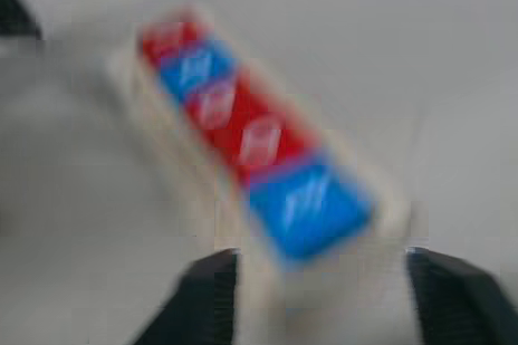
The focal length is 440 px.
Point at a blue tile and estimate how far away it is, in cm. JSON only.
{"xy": [306, 207], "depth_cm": 13.9}
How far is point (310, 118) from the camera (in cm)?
17.2
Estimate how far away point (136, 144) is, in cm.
18.5
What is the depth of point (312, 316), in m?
0.13
